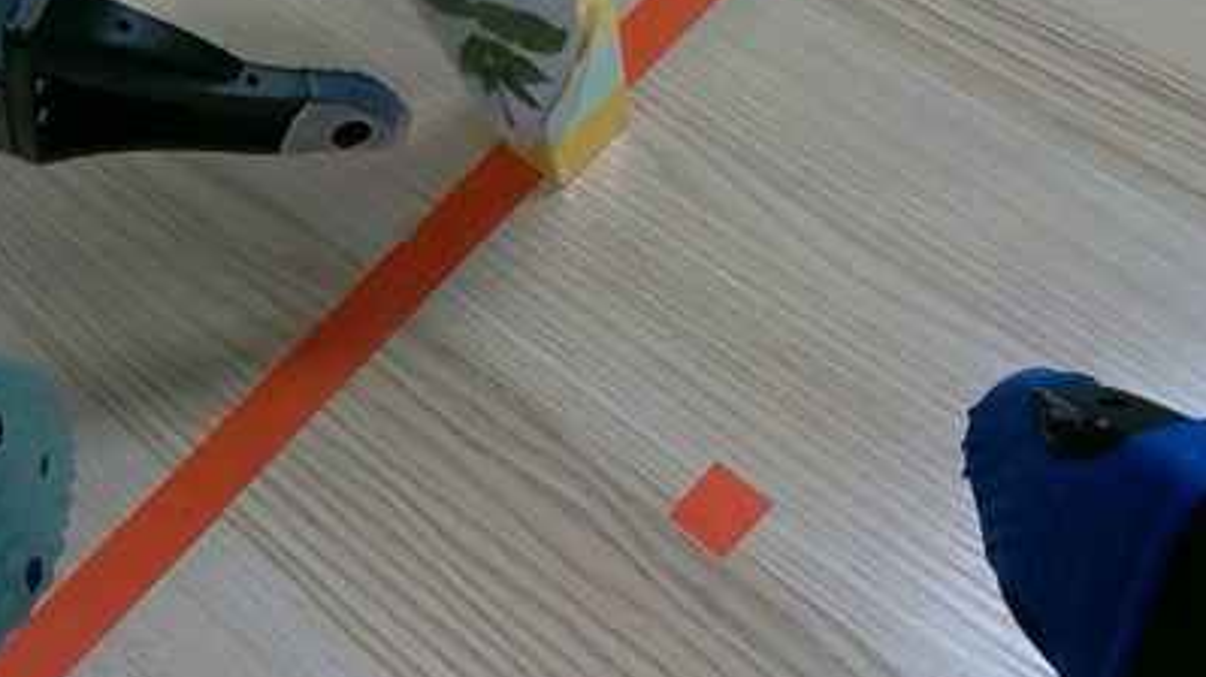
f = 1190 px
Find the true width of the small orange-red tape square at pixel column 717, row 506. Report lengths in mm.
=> 20 mm
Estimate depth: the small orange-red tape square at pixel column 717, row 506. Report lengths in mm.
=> 318 mm
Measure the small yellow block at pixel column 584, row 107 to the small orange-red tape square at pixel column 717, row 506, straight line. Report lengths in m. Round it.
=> 0.12 m
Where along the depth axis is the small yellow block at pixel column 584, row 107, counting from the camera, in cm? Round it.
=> 34 cm
